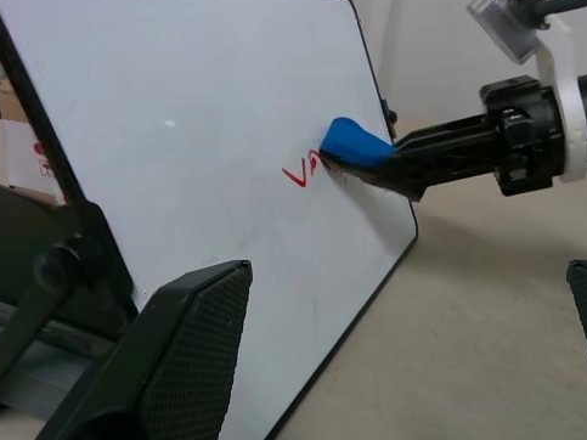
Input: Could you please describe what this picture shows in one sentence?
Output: A robot arm holds an eraser-like object against a tilted whiteboard with some handwriting on it, while dark gripper fingers show at the edges of the view.
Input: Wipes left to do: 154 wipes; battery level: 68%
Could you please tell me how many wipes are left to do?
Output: There are 154 wipes left to do.
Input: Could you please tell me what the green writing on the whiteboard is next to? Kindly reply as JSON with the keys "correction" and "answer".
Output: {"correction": "The writing on the whiteboard is red, not green.", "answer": "It is next to the object held by the robot arm."}
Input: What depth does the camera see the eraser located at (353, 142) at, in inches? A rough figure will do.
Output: about 11 inches
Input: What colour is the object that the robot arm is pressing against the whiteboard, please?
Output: Mostly blue
